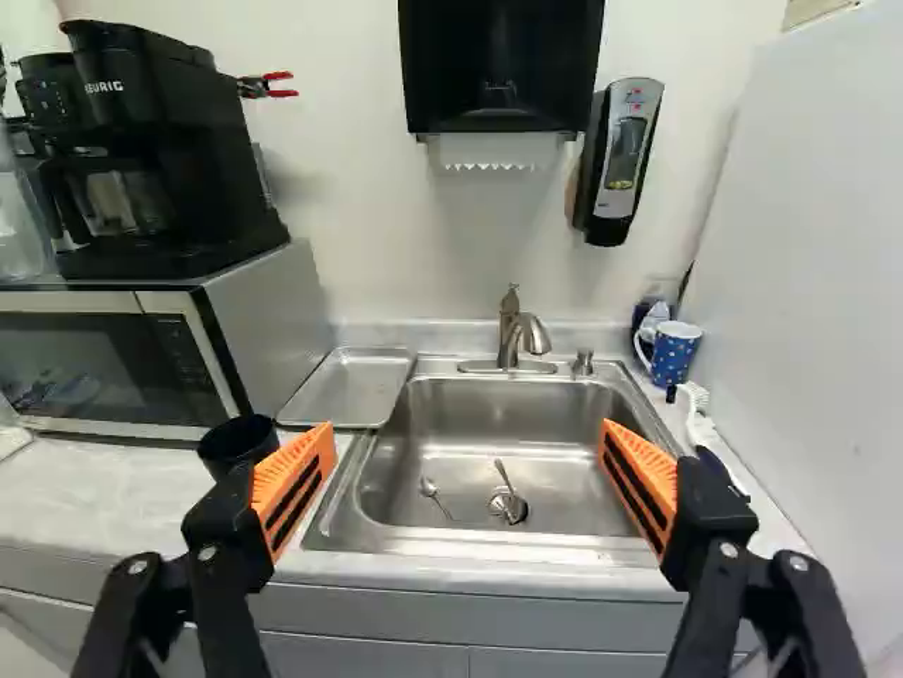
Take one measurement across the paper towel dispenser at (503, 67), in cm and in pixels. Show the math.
True size ≈ 29.0 cm
Edges: (402, 67), (596, 67)
Size in pixels = 596 - 402 = 194 px
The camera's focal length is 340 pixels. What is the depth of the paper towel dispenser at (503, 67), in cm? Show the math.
Depth = focal length · true size / size in pixels = 340 · 29.0 / 194 = 50.8 cm
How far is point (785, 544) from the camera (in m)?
0.463
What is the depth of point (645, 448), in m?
0.147
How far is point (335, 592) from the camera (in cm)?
46.5
